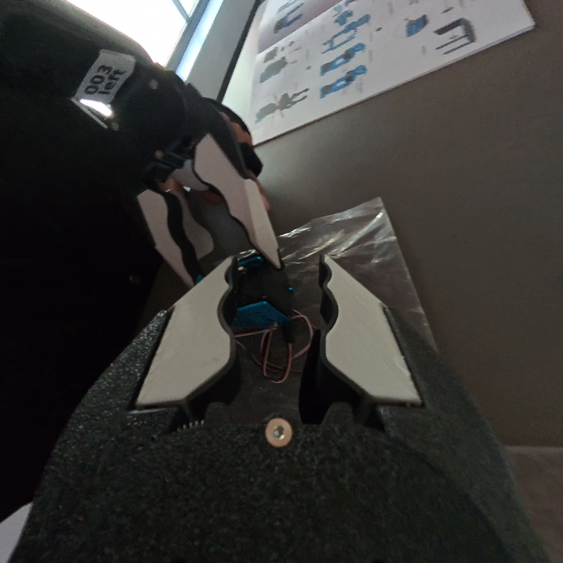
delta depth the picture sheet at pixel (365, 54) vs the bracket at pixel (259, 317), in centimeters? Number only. 10.0
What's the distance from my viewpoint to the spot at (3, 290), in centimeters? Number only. 19.3
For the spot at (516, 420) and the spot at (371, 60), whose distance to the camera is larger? spot at (371, 60)
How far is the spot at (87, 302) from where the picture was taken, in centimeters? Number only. 24.6
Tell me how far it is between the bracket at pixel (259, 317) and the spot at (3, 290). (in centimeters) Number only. 21.4
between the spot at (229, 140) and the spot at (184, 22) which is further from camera spot at (184, 22)
